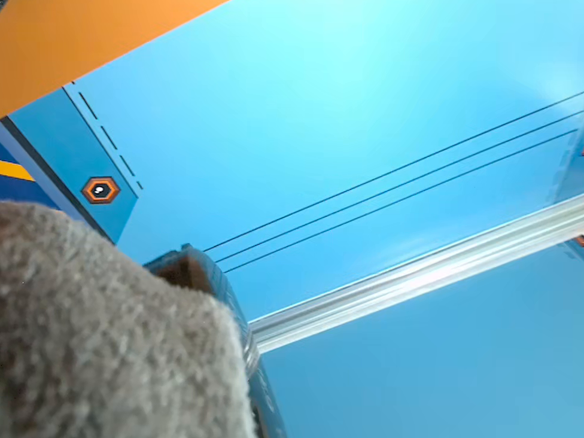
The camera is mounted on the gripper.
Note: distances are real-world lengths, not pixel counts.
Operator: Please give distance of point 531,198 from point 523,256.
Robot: 10 cm
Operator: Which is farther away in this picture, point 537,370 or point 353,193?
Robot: Point 537,370
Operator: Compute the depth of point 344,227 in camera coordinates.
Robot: 69 cm
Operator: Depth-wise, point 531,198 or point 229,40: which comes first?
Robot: Point 229,40
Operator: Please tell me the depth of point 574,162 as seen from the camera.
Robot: 77 cm
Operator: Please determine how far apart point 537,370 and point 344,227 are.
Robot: 35 cm
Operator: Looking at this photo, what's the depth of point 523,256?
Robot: 86 cm
